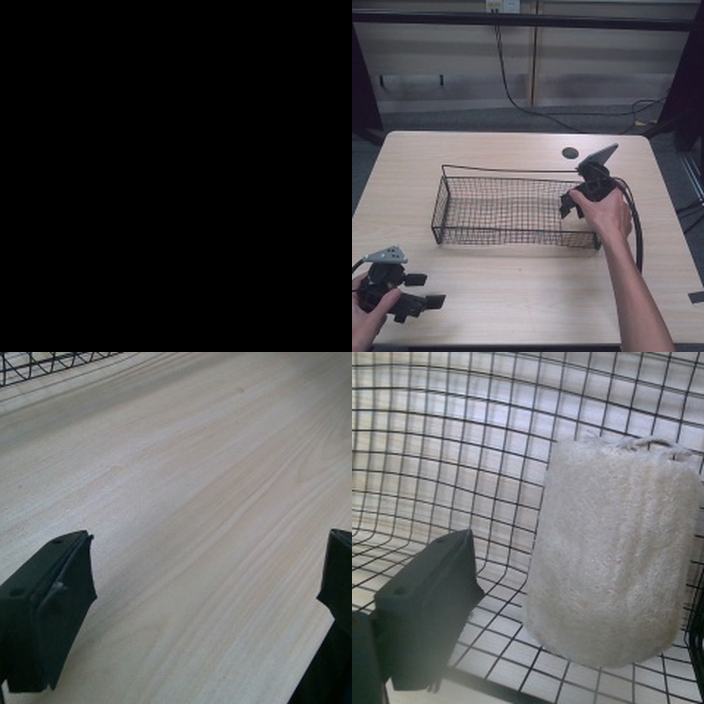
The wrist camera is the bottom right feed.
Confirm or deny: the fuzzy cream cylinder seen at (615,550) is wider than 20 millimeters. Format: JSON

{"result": true}

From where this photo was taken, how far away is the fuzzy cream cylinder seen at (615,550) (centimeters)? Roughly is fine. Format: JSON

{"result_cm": 11}

